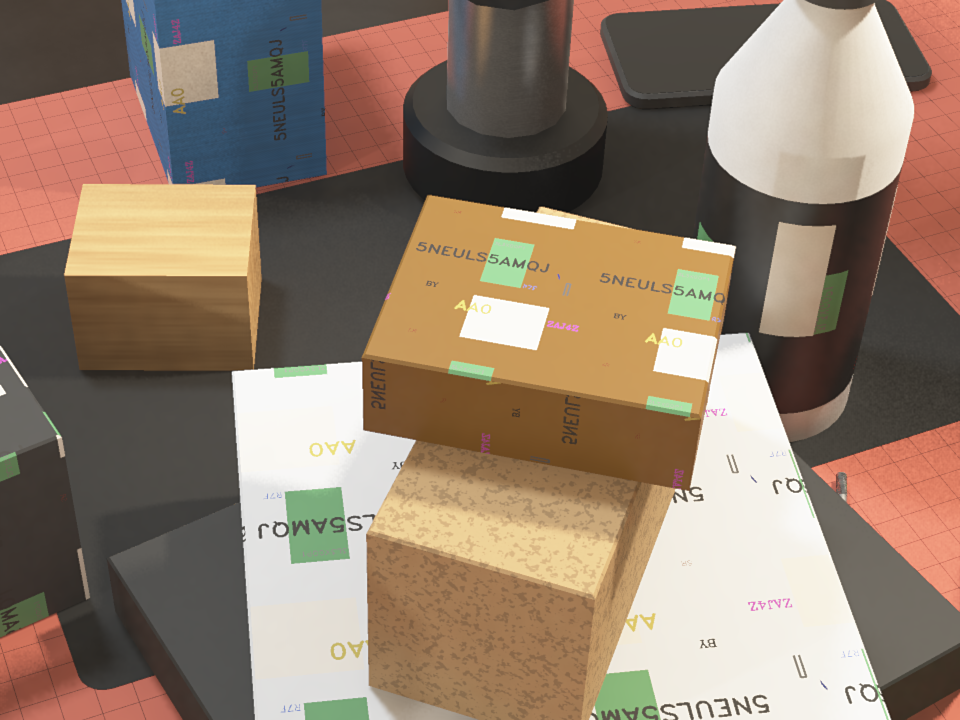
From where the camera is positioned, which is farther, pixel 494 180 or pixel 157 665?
pixel 494 180

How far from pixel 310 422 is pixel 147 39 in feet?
0.733

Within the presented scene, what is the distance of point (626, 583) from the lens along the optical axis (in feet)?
1.683

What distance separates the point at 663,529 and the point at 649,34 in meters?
0.350

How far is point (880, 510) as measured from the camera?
64.9cm

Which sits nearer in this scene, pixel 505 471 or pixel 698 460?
pixel 505 471

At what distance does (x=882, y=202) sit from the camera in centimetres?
60.8

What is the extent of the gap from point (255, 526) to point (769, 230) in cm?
19.3

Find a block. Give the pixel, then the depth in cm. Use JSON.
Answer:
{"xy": [165, 277], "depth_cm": 65.8}

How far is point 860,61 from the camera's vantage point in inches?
22.71

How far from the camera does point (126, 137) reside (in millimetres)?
793

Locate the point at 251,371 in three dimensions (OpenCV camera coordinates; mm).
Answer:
(-75, 4, 608)

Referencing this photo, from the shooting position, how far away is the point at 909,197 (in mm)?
780

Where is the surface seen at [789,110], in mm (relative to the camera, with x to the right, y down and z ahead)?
(97, -78, 582)

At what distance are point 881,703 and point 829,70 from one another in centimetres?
19.5

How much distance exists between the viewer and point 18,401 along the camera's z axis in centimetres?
56.6

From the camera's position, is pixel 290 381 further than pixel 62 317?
No

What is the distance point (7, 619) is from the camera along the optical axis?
0.592 metres
